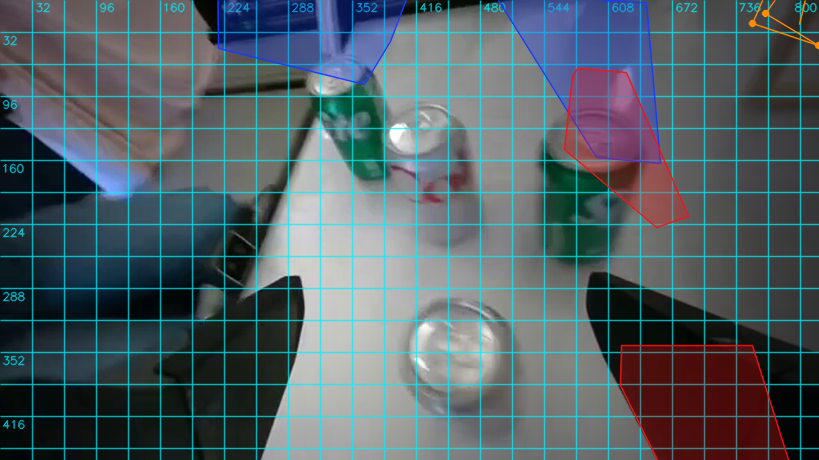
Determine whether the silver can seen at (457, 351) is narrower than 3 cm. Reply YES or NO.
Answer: NO
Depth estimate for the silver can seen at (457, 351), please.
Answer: 21.1 cm
